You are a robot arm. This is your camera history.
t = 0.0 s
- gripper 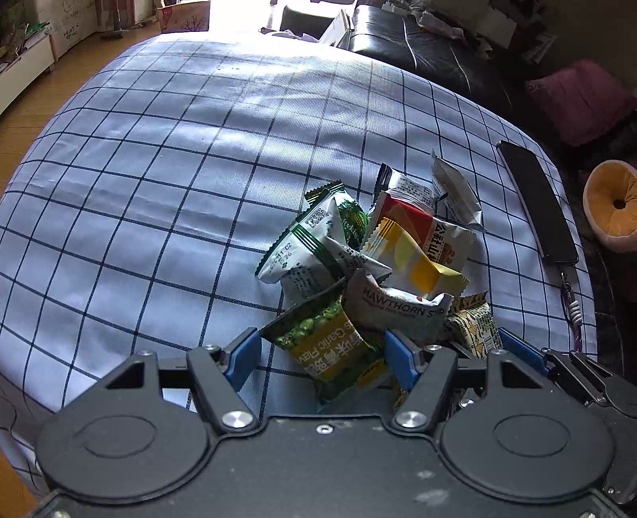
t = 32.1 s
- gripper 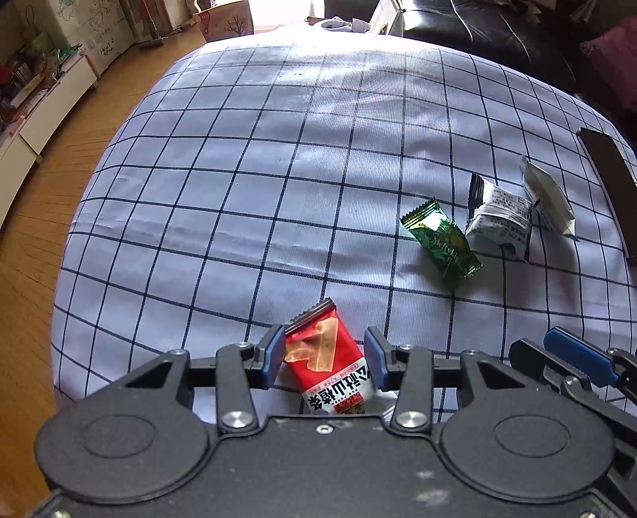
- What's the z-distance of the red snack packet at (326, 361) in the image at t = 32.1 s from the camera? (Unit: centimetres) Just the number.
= 14.4
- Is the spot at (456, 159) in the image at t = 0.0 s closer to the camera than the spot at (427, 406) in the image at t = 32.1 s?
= no
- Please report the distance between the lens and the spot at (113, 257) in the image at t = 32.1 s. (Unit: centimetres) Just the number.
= 19.3
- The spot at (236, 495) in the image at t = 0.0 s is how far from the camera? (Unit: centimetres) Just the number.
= 3.8
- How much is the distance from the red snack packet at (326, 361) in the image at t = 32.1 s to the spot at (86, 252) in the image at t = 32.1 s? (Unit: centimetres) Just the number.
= 22.0
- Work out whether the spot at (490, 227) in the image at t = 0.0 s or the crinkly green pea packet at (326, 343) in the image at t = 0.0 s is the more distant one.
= spot at (490, 227) in the image at t = 0.0 s
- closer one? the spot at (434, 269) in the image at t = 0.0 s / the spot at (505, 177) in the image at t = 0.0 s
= spot at (434, 269) in the image at t = 0.0 s
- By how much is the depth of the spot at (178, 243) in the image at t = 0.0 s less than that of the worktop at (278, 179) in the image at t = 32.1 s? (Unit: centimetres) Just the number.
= 3.6
